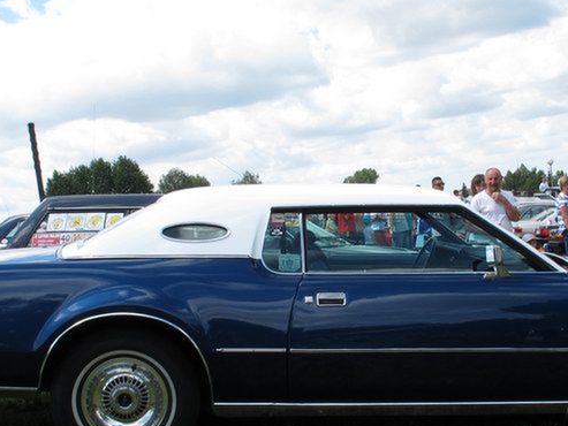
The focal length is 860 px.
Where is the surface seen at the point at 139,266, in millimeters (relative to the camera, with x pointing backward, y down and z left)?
(-4422, 276, 724)

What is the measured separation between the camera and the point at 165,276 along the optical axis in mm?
4376

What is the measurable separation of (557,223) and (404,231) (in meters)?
12.2

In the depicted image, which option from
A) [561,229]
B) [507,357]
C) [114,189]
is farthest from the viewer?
[114,189]

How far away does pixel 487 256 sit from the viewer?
4361 mm

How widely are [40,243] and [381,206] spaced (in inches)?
162

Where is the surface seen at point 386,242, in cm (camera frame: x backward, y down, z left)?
(-456, 16, -55)

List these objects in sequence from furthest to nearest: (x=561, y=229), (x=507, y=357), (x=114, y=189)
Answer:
1. (x=114, y=189)
2. (x=561, y=229)
3. (x=507, y=357)

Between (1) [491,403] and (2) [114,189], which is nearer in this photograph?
(1) [491,403]

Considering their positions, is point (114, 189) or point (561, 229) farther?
point (114, 189)

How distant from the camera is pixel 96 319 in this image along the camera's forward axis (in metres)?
4.27

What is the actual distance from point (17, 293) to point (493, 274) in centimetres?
238

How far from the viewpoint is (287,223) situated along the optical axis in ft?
14.9

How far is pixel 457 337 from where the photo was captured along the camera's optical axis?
4188mm

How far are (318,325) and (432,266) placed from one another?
707 mm

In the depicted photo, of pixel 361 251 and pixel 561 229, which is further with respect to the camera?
pixel 561 229

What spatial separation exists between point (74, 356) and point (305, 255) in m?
1.26

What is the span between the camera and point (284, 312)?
4.24 meters

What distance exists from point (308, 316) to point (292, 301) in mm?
111

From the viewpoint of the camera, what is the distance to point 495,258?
14.2ft

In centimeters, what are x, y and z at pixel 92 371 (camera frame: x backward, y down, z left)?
(-434, 79, 95)

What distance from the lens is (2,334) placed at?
4.29 m

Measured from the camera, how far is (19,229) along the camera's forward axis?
7871 mm
